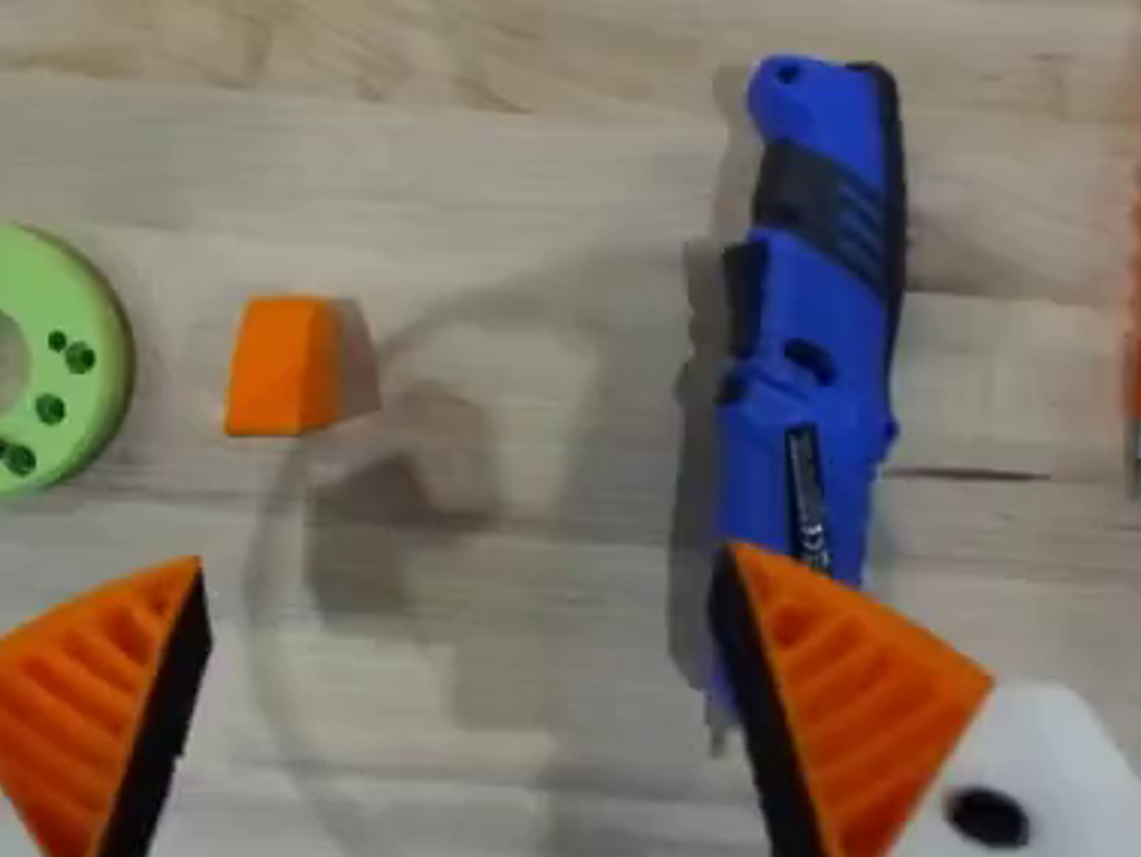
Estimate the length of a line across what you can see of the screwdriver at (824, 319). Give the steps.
True span ≈ 5.1 cm
Edge pixels: (723, 313), (898, 324)
Span in pixels = sqrt((898 - 723)^2 + (324 - 313)^2) = 175 px
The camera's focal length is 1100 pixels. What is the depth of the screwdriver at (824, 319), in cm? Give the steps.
Distance = focal length * true span / span in pixels = 1100 * 5.1 / 175 = 32.1 cm
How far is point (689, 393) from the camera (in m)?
0.365
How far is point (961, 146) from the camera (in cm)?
35.4
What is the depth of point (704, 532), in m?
0.371
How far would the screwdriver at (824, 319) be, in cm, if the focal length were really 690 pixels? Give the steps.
Distance = focal length * true span / span in pixels = 690 * 5.1 / 175 = 20.1 cm
